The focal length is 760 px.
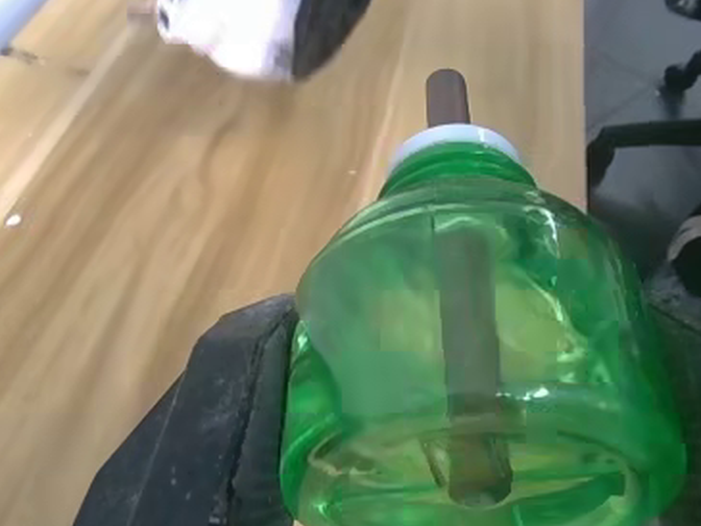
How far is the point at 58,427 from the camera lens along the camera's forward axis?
0.26 m

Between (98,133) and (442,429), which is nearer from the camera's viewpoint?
(442,429)

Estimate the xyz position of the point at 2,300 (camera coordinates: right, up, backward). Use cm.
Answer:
(-13.3, -1.4, -29.5)

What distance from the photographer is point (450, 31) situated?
43.4 cm

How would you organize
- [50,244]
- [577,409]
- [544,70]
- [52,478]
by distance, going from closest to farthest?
1. [577,409]
2. [52,478]
3. [50,244]
4. [544,70]

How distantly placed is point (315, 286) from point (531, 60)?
0.37 metres

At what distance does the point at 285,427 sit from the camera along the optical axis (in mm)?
78

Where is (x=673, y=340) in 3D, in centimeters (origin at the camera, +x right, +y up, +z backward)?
(3.5, -0.8, -7.9)

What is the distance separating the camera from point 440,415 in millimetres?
69

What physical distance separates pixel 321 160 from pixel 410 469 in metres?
0.29

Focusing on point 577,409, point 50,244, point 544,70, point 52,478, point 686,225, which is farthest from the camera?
point 686,225

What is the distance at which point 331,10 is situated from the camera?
0.29 m

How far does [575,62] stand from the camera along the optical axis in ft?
1.39

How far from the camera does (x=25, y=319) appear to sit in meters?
0.29

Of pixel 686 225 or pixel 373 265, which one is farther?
pixel 686 225

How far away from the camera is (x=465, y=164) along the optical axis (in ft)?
0.34

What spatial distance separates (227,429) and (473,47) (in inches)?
15.47

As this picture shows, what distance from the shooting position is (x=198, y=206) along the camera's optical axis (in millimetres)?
333

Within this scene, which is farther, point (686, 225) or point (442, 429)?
point (686, 225)

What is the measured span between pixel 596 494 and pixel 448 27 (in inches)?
15.58

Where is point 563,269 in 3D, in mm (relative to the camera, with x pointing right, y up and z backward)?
(23, -1, -79)

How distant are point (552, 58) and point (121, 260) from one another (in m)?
0.27
